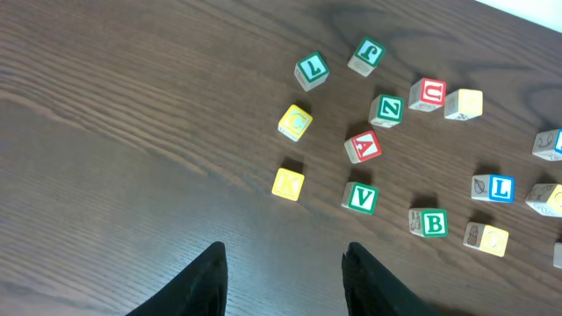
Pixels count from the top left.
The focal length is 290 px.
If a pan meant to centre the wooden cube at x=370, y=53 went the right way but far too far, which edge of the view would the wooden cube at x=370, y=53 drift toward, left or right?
left
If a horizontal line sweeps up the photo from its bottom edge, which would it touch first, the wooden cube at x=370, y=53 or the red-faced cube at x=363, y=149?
the red-faced cube
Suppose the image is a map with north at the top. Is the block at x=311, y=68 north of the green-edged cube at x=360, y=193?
yes
